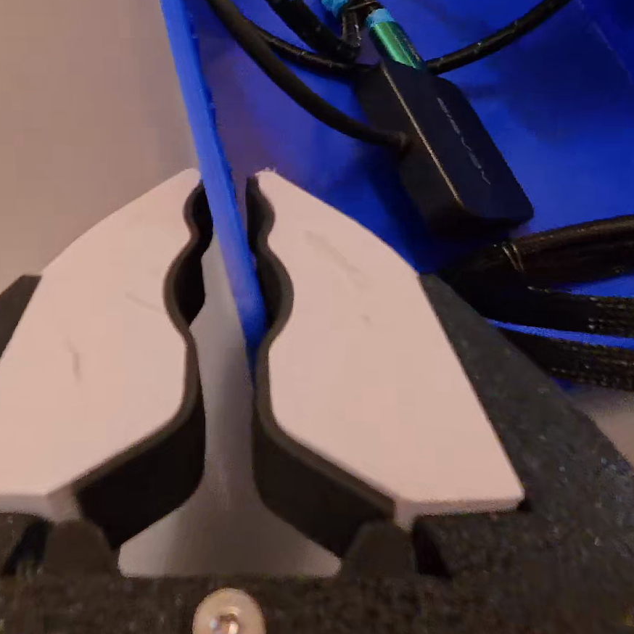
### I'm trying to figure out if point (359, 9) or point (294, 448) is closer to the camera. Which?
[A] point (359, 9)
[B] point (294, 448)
B

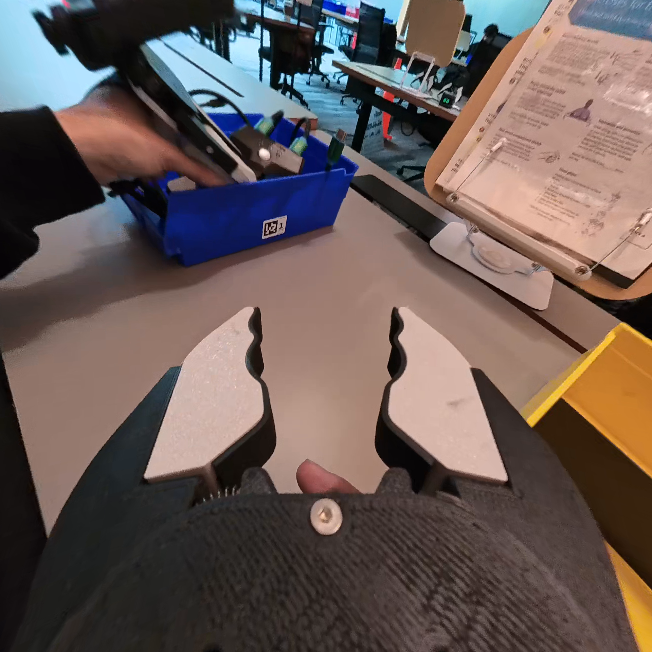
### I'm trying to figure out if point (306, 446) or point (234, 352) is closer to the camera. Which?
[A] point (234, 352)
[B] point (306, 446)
A

